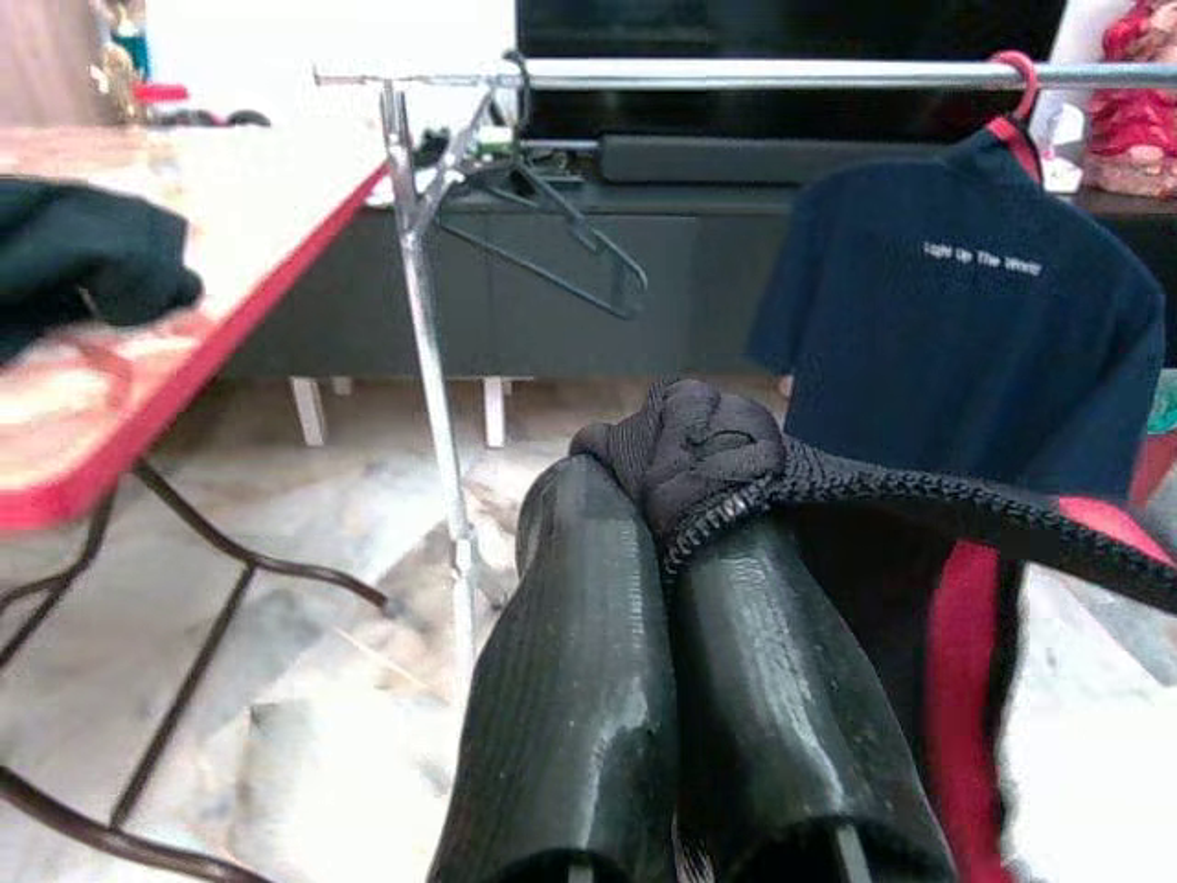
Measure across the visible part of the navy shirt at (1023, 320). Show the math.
Physical span: about 36.0 cm
Opposite edges: (780, 259), (1161, 355)
Span in pixels = sqrt((1161 - 780)^2 + (355 - 259)^2) = 393 px
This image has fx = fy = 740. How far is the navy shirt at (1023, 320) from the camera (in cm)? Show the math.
Distance from the camera = focal length * physical span / span in pixels = 740 * 36.0 / 393 = 67.8 cm
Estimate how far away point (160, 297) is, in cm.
39.6
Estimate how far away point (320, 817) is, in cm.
90.8
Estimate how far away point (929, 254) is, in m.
0.717
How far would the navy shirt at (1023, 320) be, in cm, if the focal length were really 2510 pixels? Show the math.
Distance from the camera = focal length * physical span / span in pixels = 2510 * 36.0 / 393 = 229.9 cm
